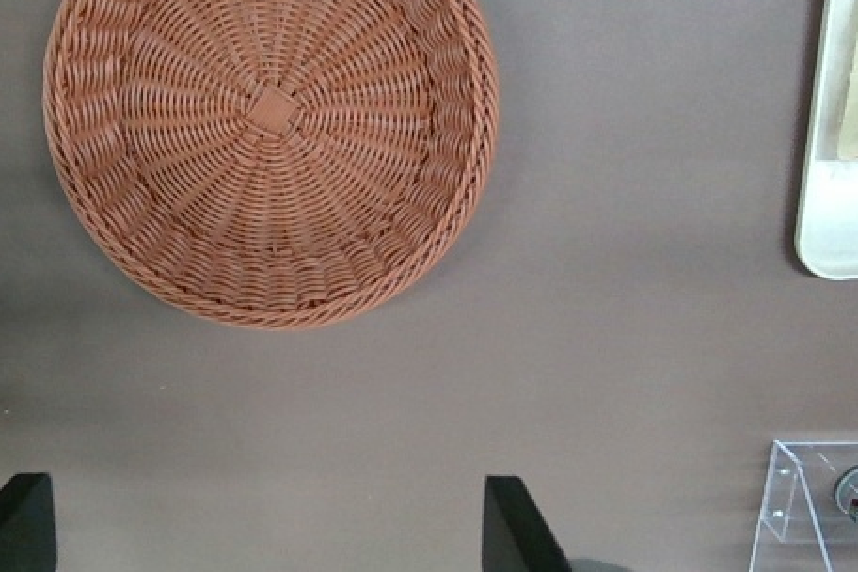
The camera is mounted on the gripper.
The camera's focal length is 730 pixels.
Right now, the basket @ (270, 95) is 14.7 inches from the gripper tips.
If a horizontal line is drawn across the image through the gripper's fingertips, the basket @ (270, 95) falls above it.
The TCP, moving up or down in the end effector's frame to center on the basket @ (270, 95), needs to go 4.0 inches up.
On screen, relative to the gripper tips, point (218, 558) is lower.
